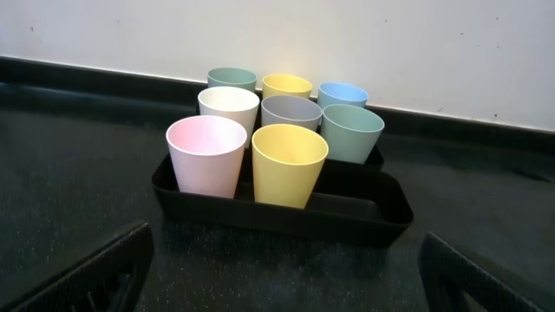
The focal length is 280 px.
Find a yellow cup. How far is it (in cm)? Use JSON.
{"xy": [290, 151], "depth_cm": 31.7}
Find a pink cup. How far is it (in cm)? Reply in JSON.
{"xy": [206, 138], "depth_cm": 31.0}
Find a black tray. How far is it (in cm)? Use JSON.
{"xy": [365, 204], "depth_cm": 35.2}
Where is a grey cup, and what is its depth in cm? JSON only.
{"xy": [290, 109], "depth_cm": 38.8}
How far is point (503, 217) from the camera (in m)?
0.365
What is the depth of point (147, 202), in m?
0.313
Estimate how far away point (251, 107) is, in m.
0.375
